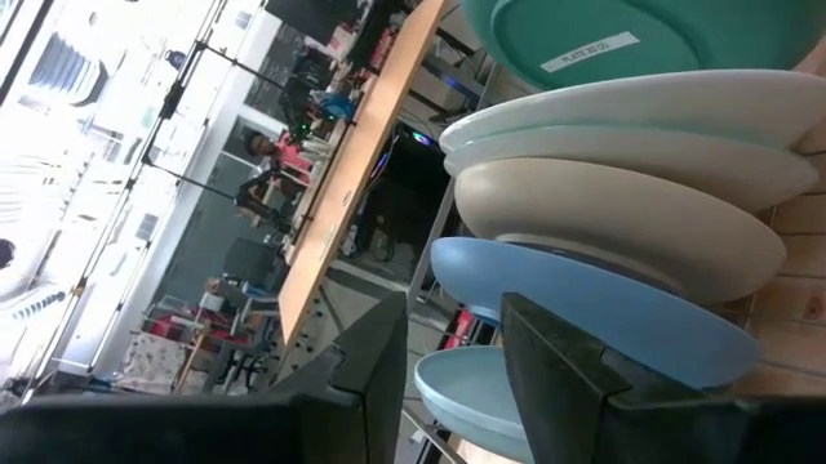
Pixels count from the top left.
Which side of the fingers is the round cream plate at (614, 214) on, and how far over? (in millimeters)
85 millimeters right
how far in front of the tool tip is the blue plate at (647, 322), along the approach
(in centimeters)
6.4 centimeters
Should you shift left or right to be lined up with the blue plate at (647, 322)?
right
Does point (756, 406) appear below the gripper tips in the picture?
yes
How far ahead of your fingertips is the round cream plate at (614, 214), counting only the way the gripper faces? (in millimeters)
96 millimeters
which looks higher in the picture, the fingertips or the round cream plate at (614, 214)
the round cream plate at (614, 214)
